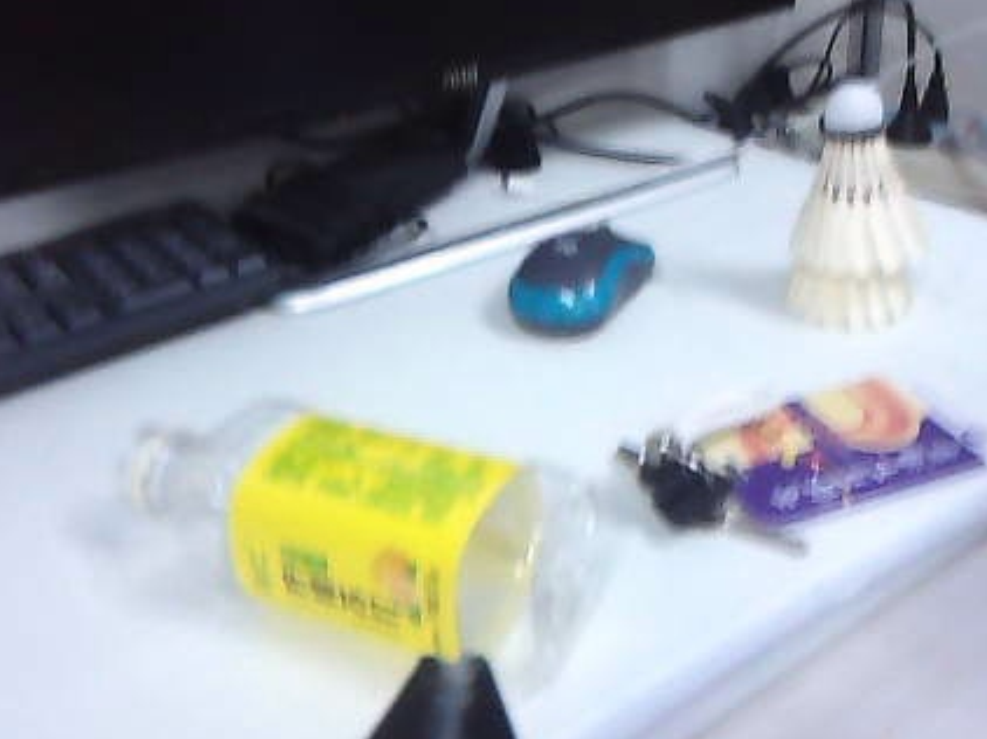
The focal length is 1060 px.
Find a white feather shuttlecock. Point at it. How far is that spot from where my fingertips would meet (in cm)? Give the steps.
Where the fingertips would meet: pixel (459, 687), depth ≈ 9.5 cm
White feather shuttlecock: pixel (857, 237), depth ≈ 49.7 cm
Forward = object depth - fingertip depth = 49.7 - 9.5 = 40.2 cm
Right of the fingertips ≈ 14.7 cm
Down from the fingertips ≈ -5.0 cm
Distance = √(forward² + right² + down²) = √(40.2² + 14.7² + (-5.0)²) = 43.1 cm
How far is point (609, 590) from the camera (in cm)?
35.9
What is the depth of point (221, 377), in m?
0.50
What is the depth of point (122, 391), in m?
0.49
